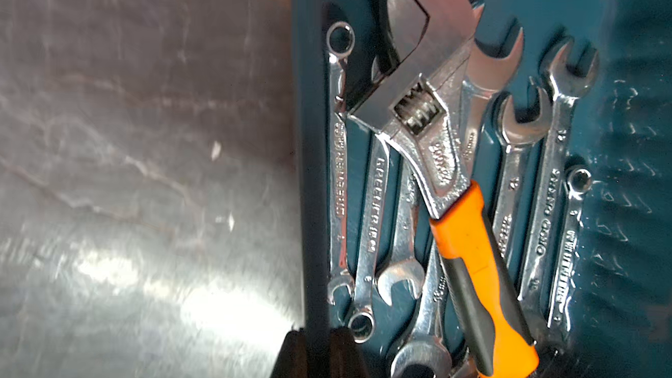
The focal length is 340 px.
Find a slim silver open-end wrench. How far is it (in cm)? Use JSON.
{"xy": [340, 36], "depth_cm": 12.2}
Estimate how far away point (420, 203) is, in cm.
14.5
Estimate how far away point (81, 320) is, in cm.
13.8
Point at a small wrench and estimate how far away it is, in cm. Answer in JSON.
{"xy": [578, 174], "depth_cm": 15.9}
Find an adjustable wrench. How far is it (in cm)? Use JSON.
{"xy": [411, 107], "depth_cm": 12.5}
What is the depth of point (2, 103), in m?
0.119
